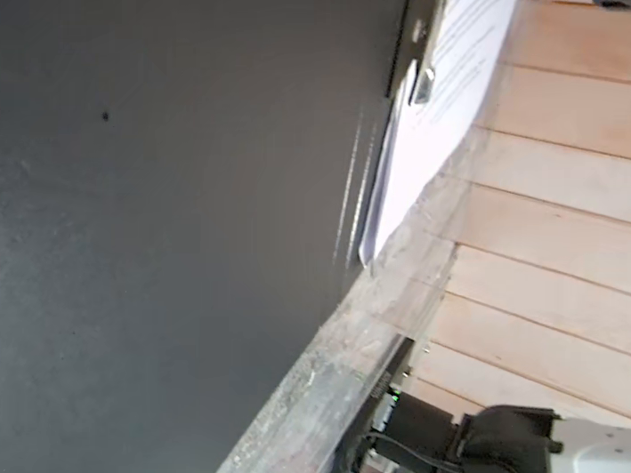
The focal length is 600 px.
please estimate depth for the surface at 368,333
[cm] Answer in a sentence.
=> From the lens, the surface at 368,333 is about 48.6 cm away.
Judge whether the surface at 454,452 lies more than 42 cm away from the camera. True or false?
=> true
Depth estimate for the surface at 159,455, please. [cm] Answer in a sentence.
=> In this image, the depth of the surface at 159,455 is roughly 17.5 cm.
How far off is the surface at 504,119 from whoever took this picture in cm? Answer in a sentence.
=> Looking through the camera, the surface at 504,119 is about 83.9 cm away.
Checking: how far is the surface at 572,30 from my camera right now in cm? Answer in a sentence.
=> Looking through the camera, the surface at 572,30 is about 78.9 cm away.
Which is farther from the spot the photo was taken from, the surface at 457,248 or the surface at 284,26? Answer in a sentence.
=> For the surface at 457,248 versus the surface at 284,26, the deeper object is the surface at 457,248.
